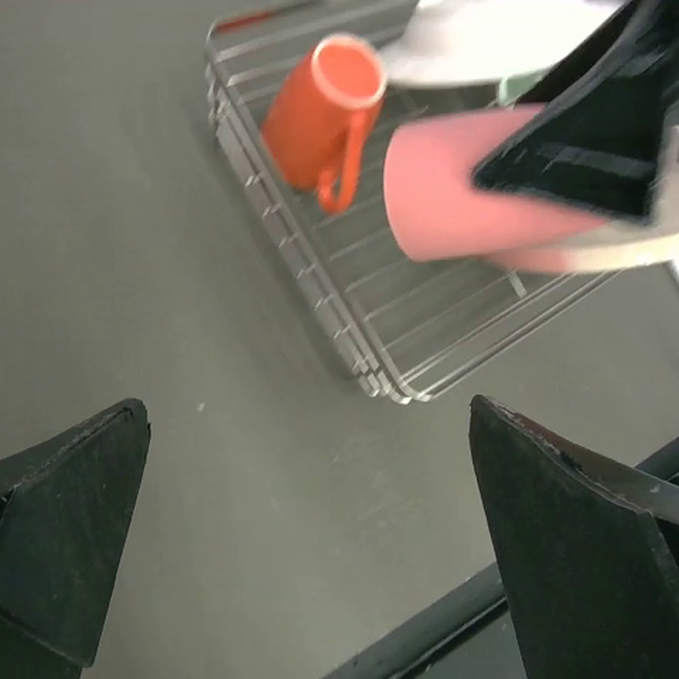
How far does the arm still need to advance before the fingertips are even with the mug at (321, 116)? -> 299 mm
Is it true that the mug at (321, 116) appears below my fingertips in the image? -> no
